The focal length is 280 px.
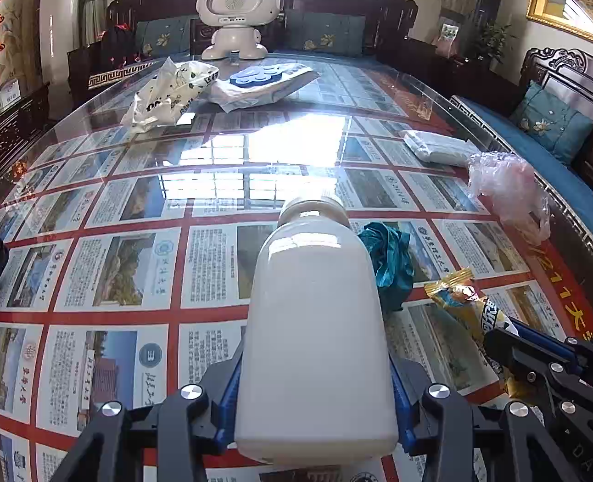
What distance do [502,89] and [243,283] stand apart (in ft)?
5.71

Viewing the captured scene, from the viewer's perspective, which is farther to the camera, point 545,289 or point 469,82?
point 469,82

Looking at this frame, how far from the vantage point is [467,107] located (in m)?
1.05

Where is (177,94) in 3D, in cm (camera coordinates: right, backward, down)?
(-15.7, -31.2, -19.5)

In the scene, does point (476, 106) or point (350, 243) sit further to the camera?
point (476, 106)

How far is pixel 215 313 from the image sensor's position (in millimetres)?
156

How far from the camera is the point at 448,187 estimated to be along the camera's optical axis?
0.29 m

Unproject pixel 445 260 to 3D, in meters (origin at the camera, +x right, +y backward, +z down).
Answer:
(0.119, -0.203, 0.014)

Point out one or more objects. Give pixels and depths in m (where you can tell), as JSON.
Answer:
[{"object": "white bottle", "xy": [313, 328], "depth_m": 0.085}, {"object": "glass-topped table", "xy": [129, 200]}, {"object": "yellow snack wrapper", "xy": [460, 299], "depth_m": 0.139}, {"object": "pink plastic bag", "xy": [508, 190], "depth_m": 0.231}, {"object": "teal wrapper", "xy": [389, 257], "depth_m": 0.153}]

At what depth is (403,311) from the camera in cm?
16.7

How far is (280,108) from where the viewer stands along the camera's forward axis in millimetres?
399

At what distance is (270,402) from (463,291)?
0.418ft

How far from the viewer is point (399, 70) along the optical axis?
1330mm

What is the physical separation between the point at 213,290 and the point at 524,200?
316mm

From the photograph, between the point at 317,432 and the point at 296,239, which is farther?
the point at 296,239

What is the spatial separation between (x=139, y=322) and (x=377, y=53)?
2070 millimetres

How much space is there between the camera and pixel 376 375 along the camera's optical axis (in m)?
0.07

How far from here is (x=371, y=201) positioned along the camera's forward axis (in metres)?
0.25
